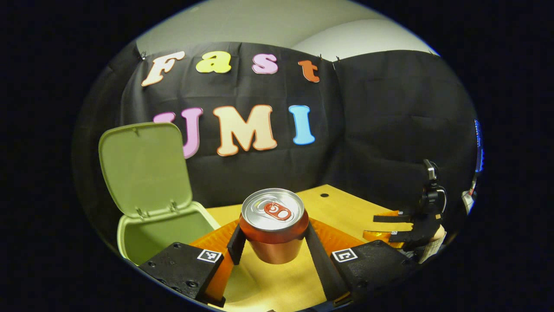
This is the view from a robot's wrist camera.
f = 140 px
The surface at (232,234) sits 9.5 centimetres from the camera.
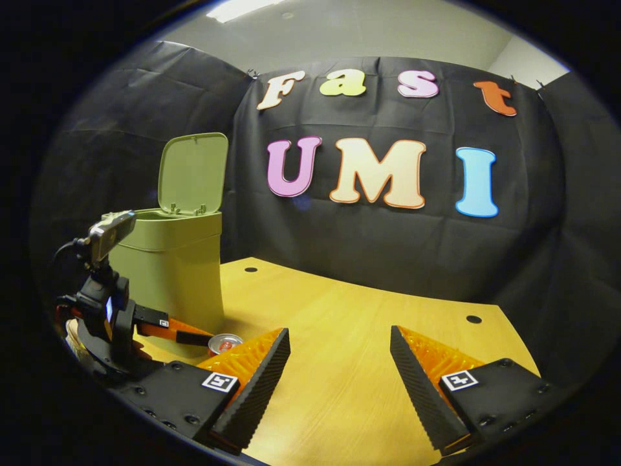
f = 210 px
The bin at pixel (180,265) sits 24.9 centimetres from the camera.
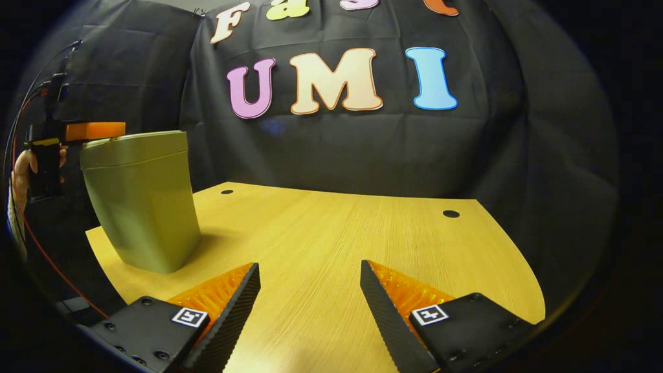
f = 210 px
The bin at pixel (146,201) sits 21.9 centimetres from the camera.
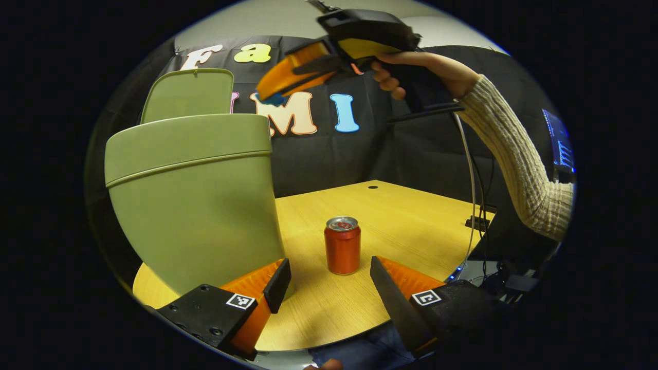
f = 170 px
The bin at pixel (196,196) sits 10.3 centimetres from the camera.
